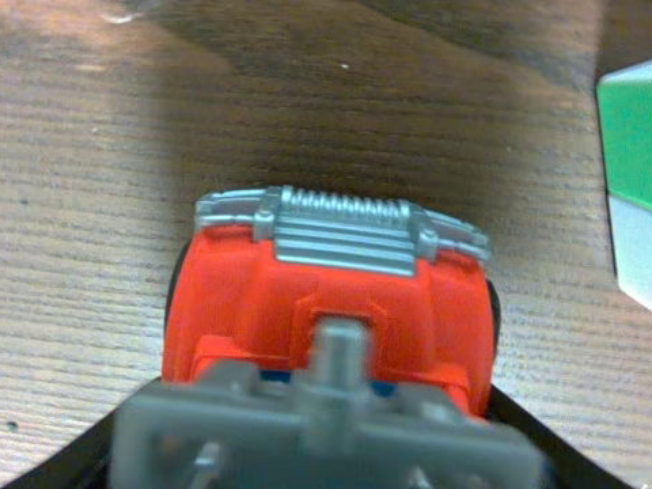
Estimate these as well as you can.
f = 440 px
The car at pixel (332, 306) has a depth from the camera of 7 cm.
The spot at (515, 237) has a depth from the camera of 11 cm.
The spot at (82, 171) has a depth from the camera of 10 cm.
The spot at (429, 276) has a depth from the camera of 8 cm.
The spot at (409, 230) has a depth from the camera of 8 cm.
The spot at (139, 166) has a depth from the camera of 10 cm.
